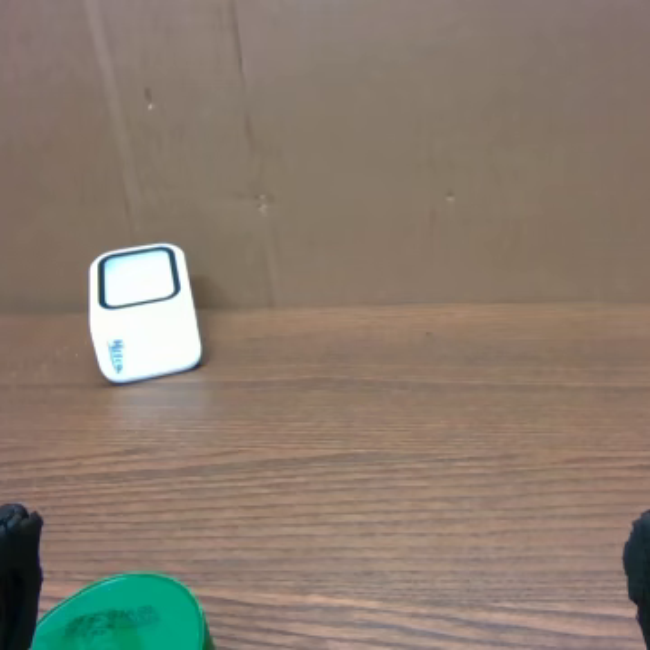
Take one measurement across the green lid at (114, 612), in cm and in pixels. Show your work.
Actual size ≈ 5.6 cm
Edge pixels: (51, 612), (201, 612)
Apparent size = 201 − 51 = 150 px
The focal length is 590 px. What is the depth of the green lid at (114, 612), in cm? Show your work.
Depth = focal length × actual size ÷ apparent size = 590 × 5.6 ÷ 150 = 22.0 cm
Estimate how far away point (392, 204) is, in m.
0.59
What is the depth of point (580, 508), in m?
0.35
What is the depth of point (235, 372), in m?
0.53
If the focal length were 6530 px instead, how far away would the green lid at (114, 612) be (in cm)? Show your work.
Depth = focal length × actual size ÷ apparent size = 6530 × 5.6 ÷ 150 = 243.8 cm
